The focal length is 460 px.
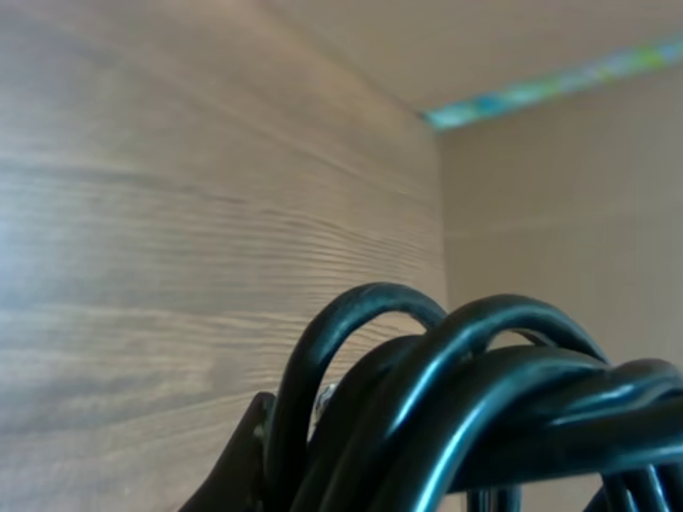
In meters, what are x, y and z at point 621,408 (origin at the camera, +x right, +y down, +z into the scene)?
(0.041, 0.022, 0.070)

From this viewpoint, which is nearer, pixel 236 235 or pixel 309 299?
pixel 236 235

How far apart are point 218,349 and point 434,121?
664mm

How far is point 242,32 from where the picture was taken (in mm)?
521

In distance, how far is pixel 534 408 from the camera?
2.80 inches

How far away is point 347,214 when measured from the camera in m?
0.64

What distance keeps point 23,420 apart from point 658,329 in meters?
0.77

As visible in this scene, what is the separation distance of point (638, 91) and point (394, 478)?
855 millimetres

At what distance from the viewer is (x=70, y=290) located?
33.3 cm

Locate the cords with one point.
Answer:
[477,384]

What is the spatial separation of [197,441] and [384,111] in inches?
22.86

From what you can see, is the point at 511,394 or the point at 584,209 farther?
the point at 584,209

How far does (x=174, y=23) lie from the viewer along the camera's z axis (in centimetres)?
44.5

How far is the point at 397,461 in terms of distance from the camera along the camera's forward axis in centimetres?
6.2

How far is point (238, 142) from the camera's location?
0.49 m

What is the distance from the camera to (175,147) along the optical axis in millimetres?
427

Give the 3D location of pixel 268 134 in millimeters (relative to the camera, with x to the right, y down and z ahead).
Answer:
(-86, -142, 534)

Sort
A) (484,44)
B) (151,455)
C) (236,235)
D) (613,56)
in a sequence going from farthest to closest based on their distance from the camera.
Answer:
1. (613,56)
2. (484,44)
3. (236,235)
4. (151,455)
